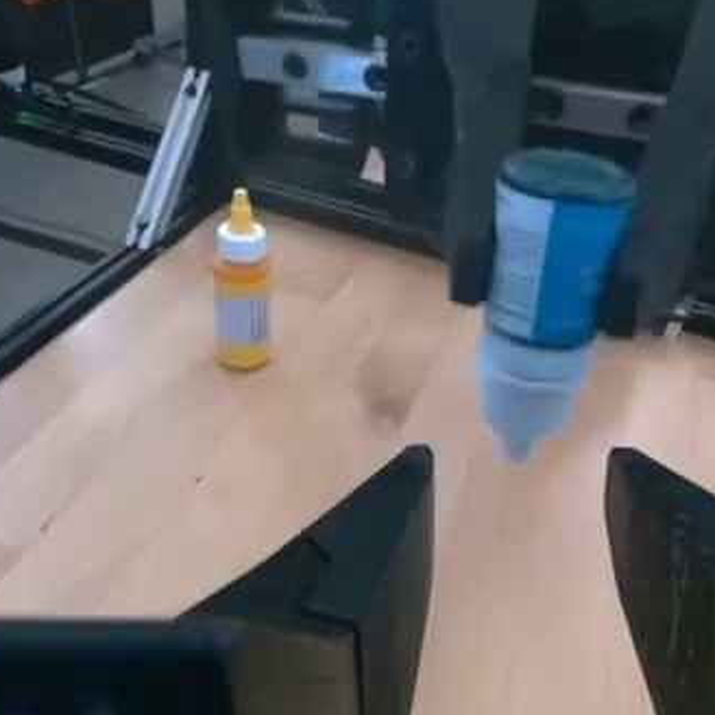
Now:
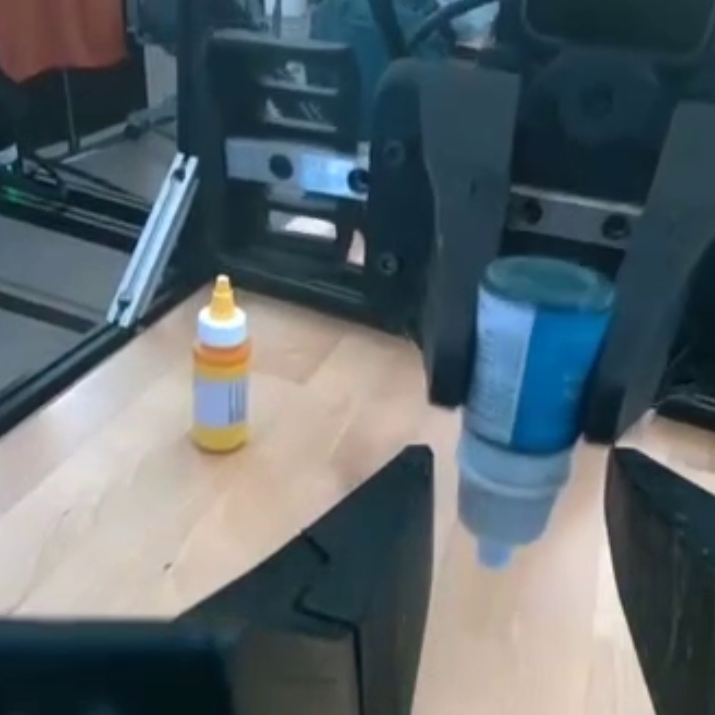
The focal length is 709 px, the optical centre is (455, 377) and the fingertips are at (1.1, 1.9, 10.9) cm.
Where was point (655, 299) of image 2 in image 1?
[679, 190]
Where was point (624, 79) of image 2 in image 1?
out of view
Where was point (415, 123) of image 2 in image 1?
[432, 12]
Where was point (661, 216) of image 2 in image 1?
[687, 103]
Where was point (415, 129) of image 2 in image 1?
[432, 19]
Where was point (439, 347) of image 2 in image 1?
[460, 244]
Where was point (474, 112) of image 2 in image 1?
out of view
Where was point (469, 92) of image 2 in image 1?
out of view
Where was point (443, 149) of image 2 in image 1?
[461, 39]
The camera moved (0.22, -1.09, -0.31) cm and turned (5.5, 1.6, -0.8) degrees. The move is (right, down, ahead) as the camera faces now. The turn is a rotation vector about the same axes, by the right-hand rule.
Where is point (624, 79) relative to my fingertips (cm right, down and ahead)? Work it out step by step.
In image 1: out of view, so can't triangulate
Estimated depth ≈ 17.1 cm
Right of the camera = (x − centre x) × depth ÷ focal length = (624 − 455) × 17.1 ÷ 709 = 4.1 cm
Down from the camera = (y − centre y) × depth ÷ focal length = (79 − 377) × 17.1 ÷ 709 = -7.2 cm
From the fingertips = (right, down, depth) − fingertips = (4.1, -7.2, 17.1) − (1.1, 1.9, 10.9) = (3.0, -9.1, 6.2) cm
Would closing now pinch that exact spot? no
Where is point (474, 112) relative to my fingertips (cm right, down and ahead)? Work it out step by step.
In image 1: out of view, so can't triangulate
Estimated depth ≈ 15.1 cm
Right of the camera = (x − centre x) × depth ÷ focal length = (474 − 455) × 15.1 ÷ 709 = 0.4 cm
Down from the camera = (y − centre y) × depth ÷ focal length = (112 − 377) × 15.1 ÷ 709 = -5.6 cm
From the fingertips = (right, down, depth) − fingertips = (0.4, -5.6, 15.1) − (1.1, 1.9, 10.9) = (-0.7, -7.5, 4.2) cm
Would closing now pinch that exact spot? no
